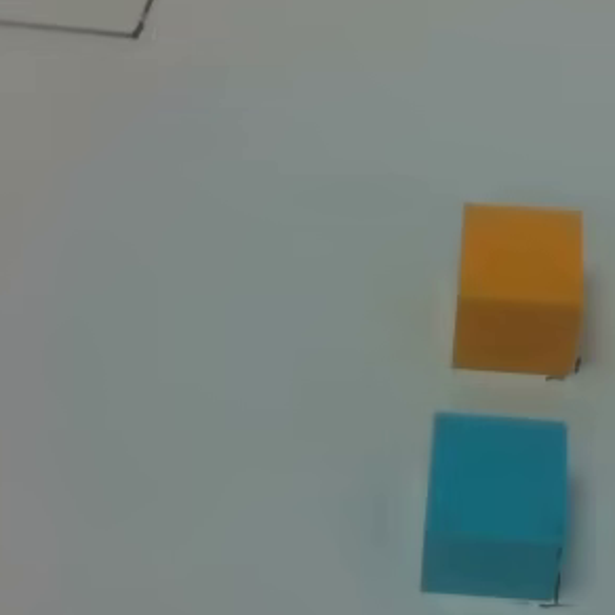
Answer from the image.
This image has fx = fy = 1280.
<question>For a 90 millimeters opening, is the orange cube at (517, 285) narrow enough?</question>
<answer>Yes.</answer>
